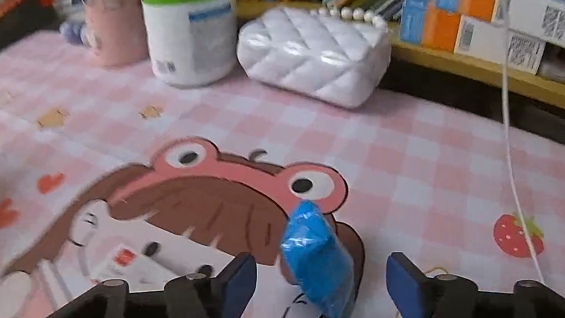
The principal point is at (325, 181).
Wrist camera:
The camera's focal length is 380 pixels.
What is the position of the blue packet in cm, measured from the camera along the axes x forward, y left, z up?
16.2, -0.2, -4.3
